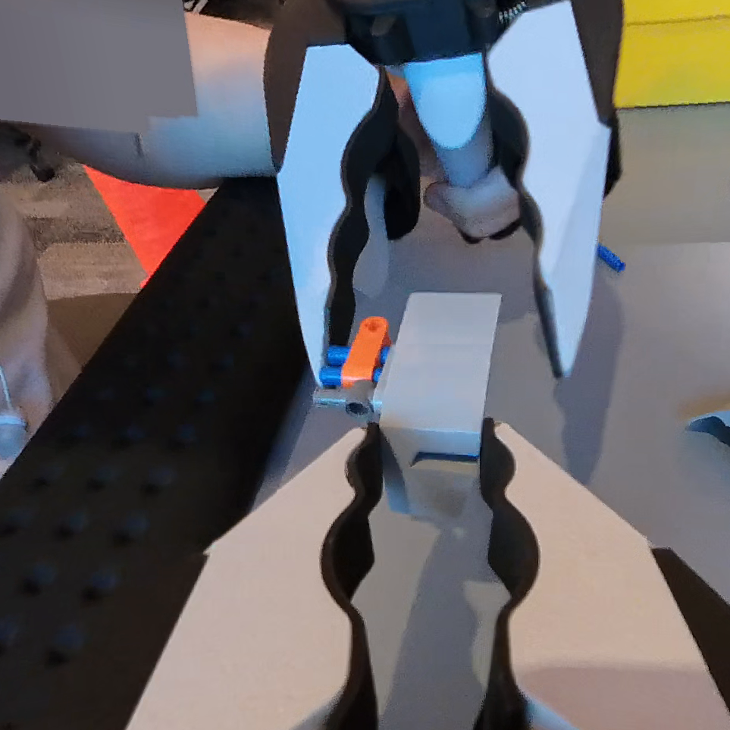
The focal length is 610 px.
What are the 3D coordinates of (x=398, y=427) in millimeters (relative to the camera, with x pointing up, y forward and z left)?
(-15, 137, -9)

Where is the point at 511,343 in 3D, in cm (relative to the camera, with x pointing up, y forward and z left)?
(0.8, 28.6, -7.2)

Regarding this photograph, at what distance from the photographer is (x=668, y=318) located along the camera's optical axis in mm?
276

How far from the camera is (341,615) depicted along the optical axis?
0.08 meters

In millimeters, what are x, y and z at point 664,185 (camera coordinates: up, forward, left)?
(102, 364, -180)

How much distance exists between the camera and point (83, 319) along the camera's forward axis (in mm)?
535

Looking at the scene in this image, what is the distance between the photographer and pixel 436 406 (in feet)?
0.45

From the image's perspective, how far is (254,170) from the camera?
15.69 inches

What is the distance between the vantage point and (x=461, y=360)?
14.4 cm

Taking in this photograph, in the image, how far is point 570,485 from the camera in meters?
0.10

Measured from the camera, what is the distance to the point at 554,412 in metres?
0.25

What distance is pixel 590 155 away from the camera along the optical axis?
163mm
